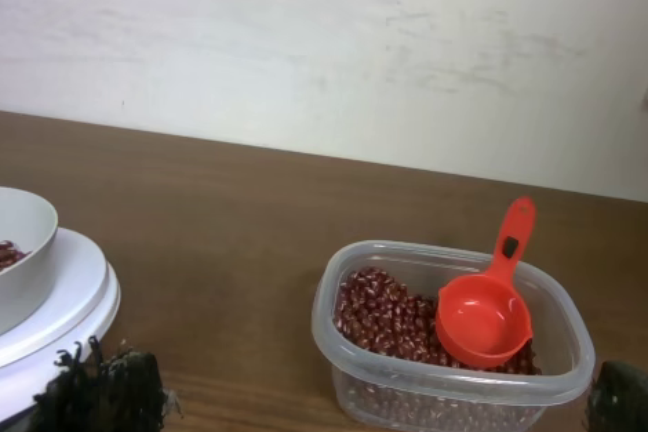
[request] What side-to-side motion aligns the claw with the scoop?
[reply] 6.6 centimeters to the right.
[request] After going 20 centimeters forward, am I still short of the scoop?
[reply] No.
